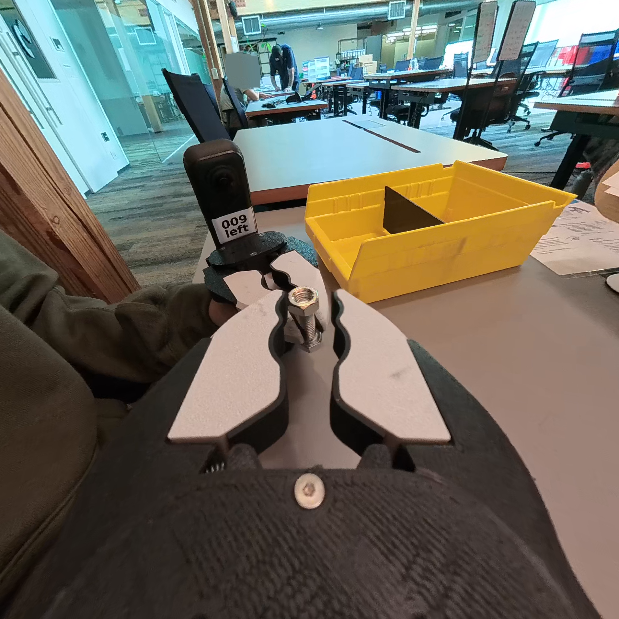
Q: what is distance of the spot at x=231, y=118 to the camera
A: 288.3cm
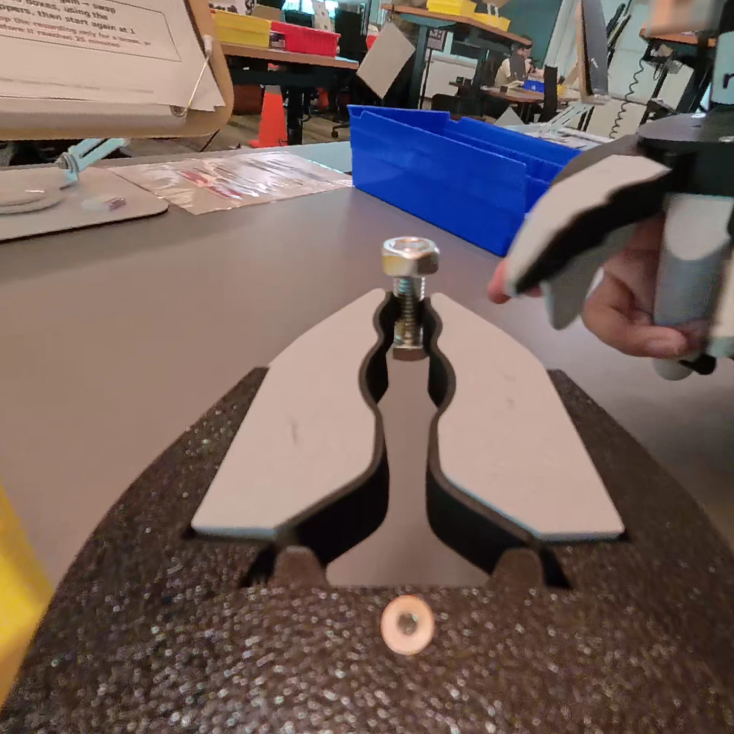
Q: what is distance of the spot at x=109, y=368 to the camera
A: 25.9cm
